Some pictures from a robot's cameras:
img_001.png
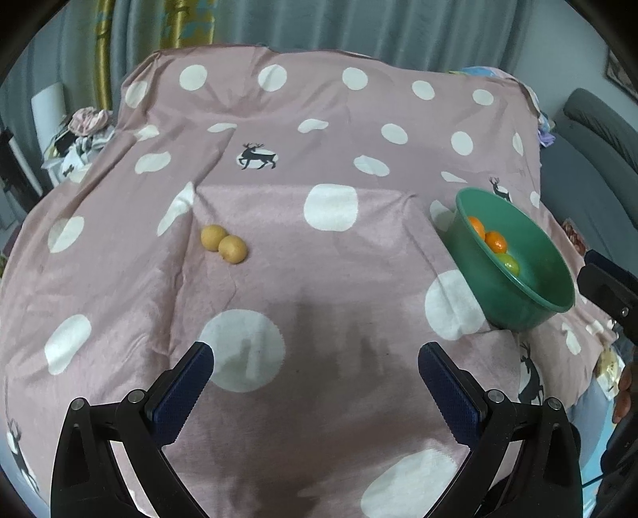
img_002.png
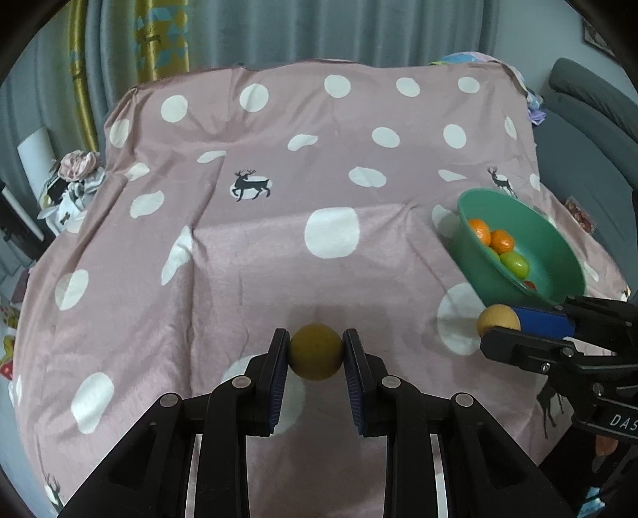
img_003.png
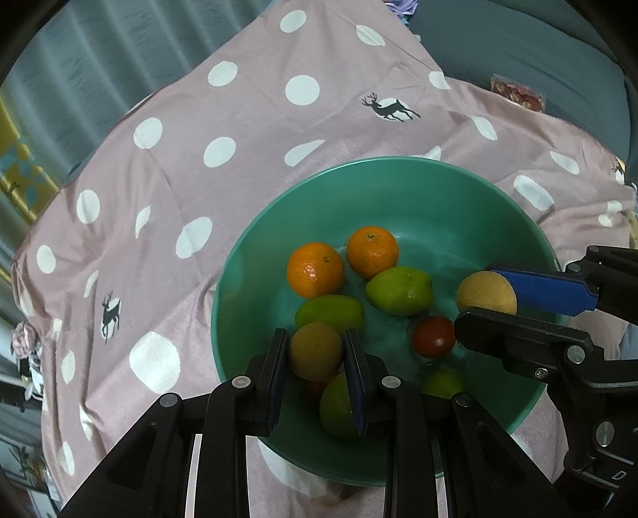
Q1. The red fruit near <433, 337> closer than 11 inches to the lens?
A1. Yep.

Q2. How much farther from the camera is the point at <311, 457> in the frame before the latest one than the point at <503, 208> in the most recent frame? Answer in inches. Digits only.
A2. 0.8

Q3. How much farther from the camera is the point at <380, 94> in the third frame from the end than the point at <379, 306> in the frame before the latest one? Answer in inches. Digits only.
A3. 10.0

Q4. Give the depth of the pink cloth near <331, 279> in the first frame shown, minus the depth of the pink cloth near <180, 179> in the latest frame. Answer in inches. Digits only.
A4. -6.1

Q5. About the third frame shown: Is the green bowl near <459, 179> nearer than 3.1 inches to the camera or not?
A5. Nope.

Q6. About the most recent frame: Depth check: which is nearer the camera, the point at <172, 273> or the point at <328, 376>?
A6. point at <328, 376>

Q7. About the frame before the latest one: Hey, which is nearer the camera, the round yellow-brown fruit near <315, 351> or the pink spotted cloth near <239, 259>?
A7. round yellow-brown fruit

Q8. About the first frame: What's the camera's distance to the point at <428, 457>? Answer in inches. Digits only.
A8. 4.3

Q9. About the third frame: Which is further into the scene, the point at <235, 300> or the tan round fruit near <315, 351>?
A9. point at <235, 300>

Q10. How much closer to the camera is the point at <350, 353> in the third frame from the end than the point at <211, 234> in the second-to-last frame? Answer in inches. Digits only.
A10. 2.7

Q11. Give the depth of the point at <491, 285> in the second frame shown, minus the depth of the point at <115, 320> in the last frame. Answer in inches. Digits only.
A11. -3.3

